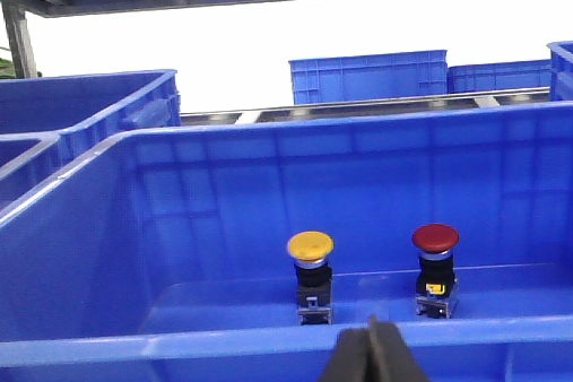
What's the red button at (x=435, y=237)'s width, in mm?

~38 millimeters

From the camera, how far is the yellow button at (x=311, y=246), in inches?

~18.3 inches

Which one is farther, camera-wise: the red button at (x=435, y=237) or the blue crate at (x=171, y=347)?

the red button

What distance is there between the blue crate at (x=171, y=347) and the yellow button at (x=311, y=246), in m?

~0.253 meters

